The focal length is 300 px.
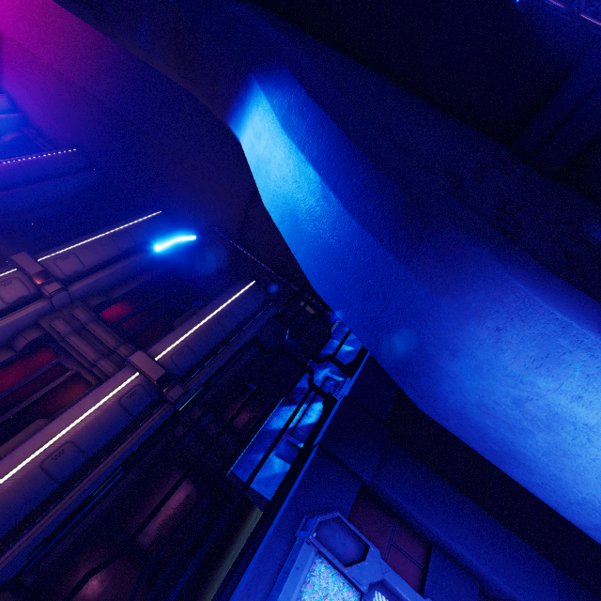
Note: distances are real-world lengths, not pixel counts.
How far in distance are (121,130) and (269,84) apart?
9572 millimetres

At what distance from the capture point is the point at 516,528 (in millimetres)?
3285

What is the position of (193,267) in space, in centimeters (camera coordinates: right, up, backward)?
(-423, 132, -1194)

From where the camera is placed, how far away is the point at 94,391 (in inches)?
288

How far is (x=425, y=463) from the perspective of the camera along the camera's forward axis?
3.41 meters

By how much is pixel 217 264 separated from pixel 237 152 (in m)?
4.17

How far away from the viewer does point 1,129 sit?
12.8m

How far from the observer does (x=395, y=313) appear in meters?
2.47

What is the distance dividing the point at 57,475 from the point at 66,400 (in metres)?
2.37

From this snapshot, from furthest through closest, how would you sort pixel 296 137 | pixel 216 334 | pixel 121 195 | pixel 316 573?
pixel 121 195 > pixel 216 334 > pixel 296 137 > pixel 316 573

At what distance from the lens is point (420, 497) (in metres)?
2.86

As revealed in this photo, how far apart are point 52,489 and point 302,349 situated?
21.0 ft

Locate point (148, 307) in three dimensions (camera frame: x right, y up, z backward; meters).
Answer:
(-5.24, -0.24, -10.38)

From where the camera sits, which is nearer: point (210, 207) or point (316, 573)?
point (316, 573)

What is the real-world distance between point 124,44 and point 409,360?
7.96 m

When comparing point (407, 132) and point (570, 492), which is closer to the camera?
point (570, 492)

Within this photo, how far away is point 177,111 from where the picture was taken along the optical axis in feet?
31.9

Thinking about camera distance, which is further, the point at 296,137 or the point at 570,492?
the point at 296,137

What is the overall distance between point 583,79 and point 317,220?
6.48 m

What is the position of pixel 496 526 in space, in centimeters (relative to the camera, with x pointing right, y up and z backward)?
(190, -219, -292)

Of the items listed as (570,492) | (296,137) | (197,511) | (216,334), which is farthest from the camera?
(216,334)

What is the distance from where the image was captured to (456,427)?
2.51 meters

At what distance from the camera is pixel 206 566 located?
6.64m
